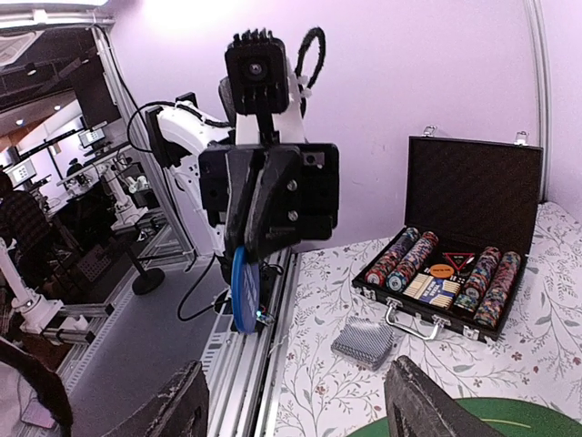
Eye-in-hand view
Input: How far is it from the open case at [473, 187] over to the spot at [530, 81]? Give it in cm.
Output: About 34.0 centimeters
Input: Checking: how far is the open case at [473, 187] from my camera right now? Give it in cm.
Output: About 55.0 centimeters
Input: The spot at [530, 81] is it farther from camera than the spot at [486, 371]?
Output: Yes
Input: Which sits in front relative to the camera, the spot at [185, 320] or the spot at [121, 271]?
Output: The spot at [185, 320]
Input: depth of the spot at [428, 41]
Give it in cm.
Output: About 55.2 centimeters
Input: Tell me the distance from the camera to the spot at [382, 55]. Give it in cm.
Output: About 58.4 centimeters
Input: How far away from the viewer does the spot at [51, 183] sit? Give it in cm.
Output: About 294.0 centimeters
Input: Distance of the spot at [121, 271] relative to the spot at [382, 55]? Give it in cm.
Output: About 316.1 centimeters
